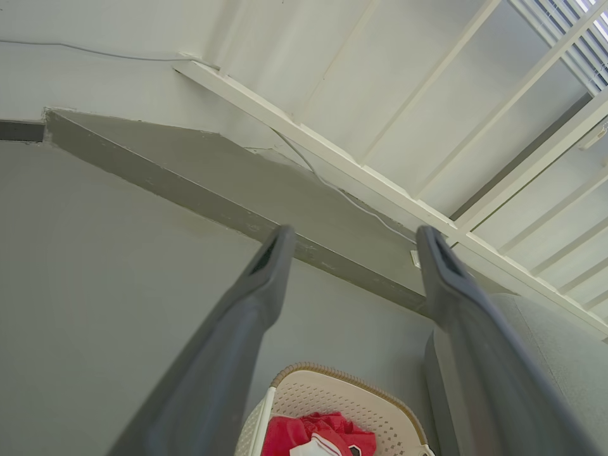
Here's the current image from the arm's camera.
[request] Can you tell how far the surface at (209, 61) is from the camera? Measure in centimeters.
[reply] 68.1 centimeters
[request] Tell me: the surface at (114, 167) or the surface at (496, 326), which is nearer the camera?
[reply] the surface at (496, 326)
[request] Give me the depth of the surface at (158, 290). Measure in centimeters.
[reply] 58.1 centimeters
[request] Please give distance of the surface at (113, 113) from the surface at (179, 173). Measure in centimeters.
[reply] 18.8 centimeters
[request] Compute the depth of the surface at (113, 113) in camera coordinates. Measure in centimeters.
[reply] 68.8 centimeters
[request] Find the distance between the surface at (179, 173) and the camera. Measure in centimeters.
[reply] 69.2 centimeters
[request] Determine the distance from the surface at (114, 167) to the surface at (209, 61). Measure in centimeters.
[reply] 30.3 centimeters
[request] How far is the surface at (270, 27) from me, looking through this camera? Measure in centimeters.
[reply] 70.0 centimeters
